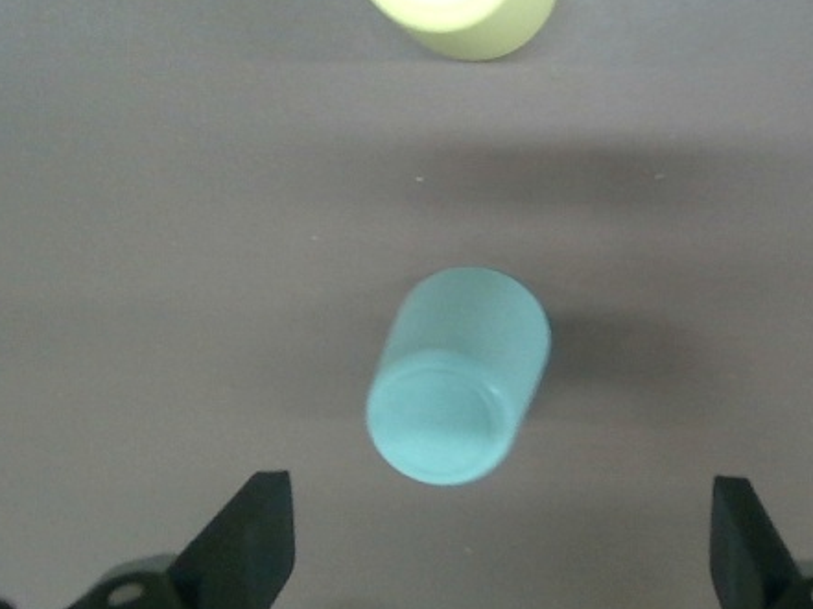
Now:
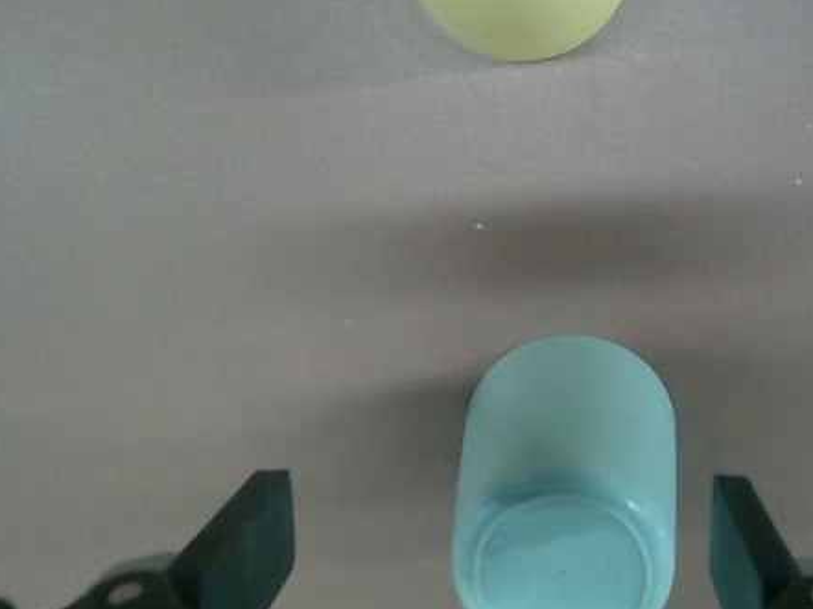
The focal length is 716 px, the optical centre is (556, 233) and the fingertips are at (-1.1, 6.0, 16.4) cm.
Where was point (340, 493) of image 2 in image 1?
[293, 364]
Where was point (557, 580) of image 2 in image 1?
[435, 429]
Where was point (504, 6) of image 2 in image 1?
[443, 38]
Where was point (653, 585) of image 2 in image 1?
[496, 440]
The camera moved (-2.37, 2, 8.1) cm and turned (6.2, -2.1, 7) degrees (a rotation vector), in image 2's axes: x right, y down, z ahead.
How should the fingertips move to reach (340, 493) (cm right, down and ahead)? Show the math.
In image 1: (293, 364)
Lens distortion: small, but the point shifts too little to triangulate reliably
Depth ≈ 26.3 cm
Right of the camera = (x - centre x) * depth / focal length = (340 - 556) * 26.3 / 716 = -7.9 cm
Down from the camera = (y - centre y) * depth / focal length = (493 - 233) * 26.3 / 716 = 9.6 cm
Offset = (right, down, depth) - fingertips = (-7.9, 9.6, 26.3) - (-1.1, 6.0, 16.4) = (-6.8, 3.6, 9.9) cm
If I closed now, would that point be between the fingertips? no
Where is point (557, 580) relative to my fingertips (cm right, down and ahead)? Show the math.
In image 1: (435, 429)
Lens distortion: small
With the camera's turn undone = (435, 429) rotated by (-6.2, 2.1, -7) degrees = (488, 526)
Disparity in x = 488 - 557 = -69 px
Pixels from centre = 488 - 556 = -68 px
Depth = (focal length * move right - pixels from centre * move ahead) / disparity = (716 * (-2.37) - (-68) * 8.1) / (-69) = (-1696.92 - (-550.8)) / (-69) = -1146.12 / (-69) = 16.6 cm
Right of the camera = (x - centre x) * depth / focal length = (557 - 556) * 16.6 / 716 = 0.0 cm
Down from the camera = (y - centre y) * depth / focal length = (580 - 233) * 16.6 / 716 = 8.0 cm
Offset = (right, down, depth) - fingertips = (0.0, 8.0, 16.6) - (-1.1, 6.0, 16.4) = (1.1, 2.0, 0.2) cm
If I closed now, would that point be between the fingertips? no
